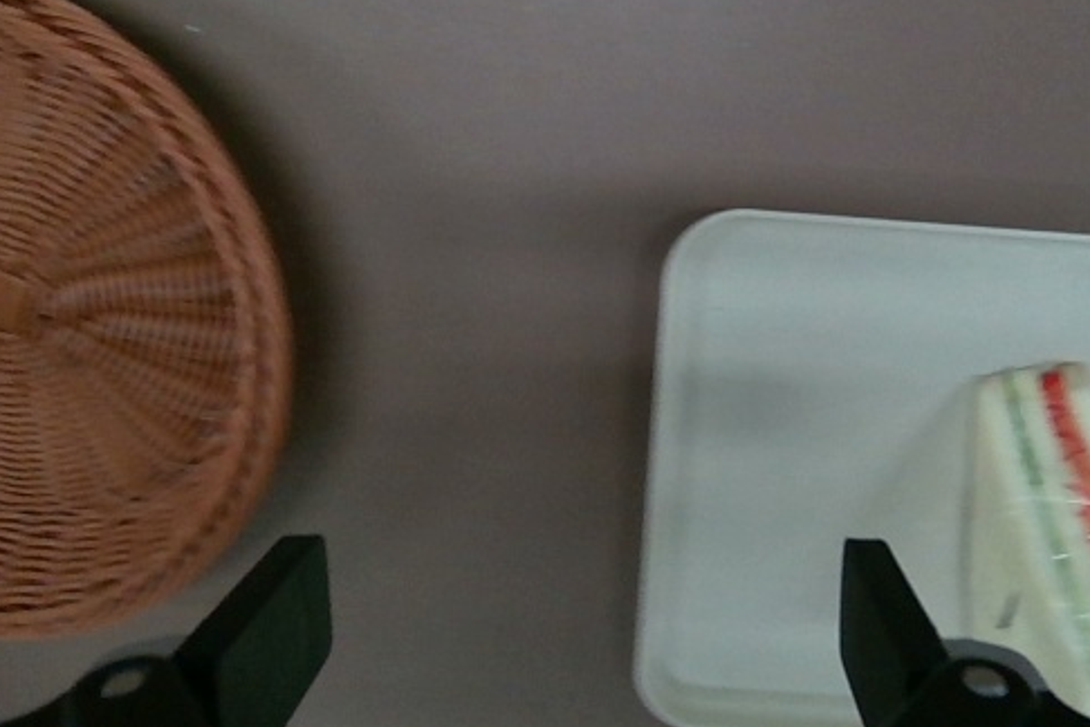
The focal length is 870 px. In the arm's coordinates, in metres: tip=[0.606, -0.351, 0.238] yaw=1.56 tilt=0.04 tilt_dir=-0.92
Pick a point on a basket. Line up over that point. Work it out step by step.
Basket: pixel (68, 351)
Spot straight below the gripper: (644, 285)
Error right in the image ≈ -0.263 m
Error up in the image ≈ -0.027 m
Image right, in the arm's axes = (cos(yaw), sin(yaw)) = (cos(1.56), sin(1.56)) = (0.011, 1.000)
Image up, in the arm's axes = (-sin(yaw), cos(yaw)) = (-1.000, 0.011)
Move = error right × image right + error up × image up = -0.263 × (0.011, 1.000) + (-0.027) × (-1.000, 0.011) = (0.024, -0.263) m
Target = tip + move = (0.606, -0.351) + (0.024, -0.263) = (0.630, -0.614) m
Length of the move = √(0.024² + (-0.263)²) = 0.264 m
Already lined up (within 0.02 m)? 0.264 ≥ 0.02, so no
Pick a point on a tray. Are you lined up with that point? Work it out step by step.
Tray: pixel (830, 396)
Spot straight below the gripper: (644, 285)
Error right in the image ≈ 0.086 m
Error up in the image ≈ -0.053 m
Image right, in the arm's axes = (cos(yaw), sin(yaw)) = (cos(1.56), sin(1.56)) = (0.011, 1.000)
Image up, in the arm's axes = (-sin(yaw), cos(yaw)) = (-1.000, 0.011)
Move = error right × image right + error up × image up = 0.086 × (0.011, 1.000) + (-0.053) × (-1.000, 0.011) = (0.054, 0.085) m
Target = tip + move = (0.606, -0.351) + (0.054, 0.085) = (0.660, -0.266) m
Length of the move = √(0.054² + 0.085²) = 0.101 m
Lined up (within 0.02 m)? 0.101 ≥ 0.02, so no
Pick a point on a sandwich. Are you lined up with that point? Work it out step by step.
Sandwich: pixel (1066, 539)
Spot straight below the gripper: (644, 285)
Error right in the image ≈ 0.169 m
Error up in the image ≈ -0.090 m
Image right, in the arm's axes = (cos(yaw), sin(yaw)) = (cos(1.56), sin(1.56)) = (0.011, 1.000)
Image up, in the arm's axes = (-sin(yaw), cos(yaw)) = (-1.000, 0.011)
Move = error right × image right + error up × image up = 0.169 × (0.011, 1.000) + (-0.090) × (-1.000, 0.011) = (0.092, 0.168) m
Target = tip + move = (0.606, -0.351) + (0.092, 0.168) = (0.698, -0.183) m
Length of the move = √(0.092² + 0.168²) = 0.192 m
Lined up (within 0.02 m)? 0.192 ≥ 0.02, so no
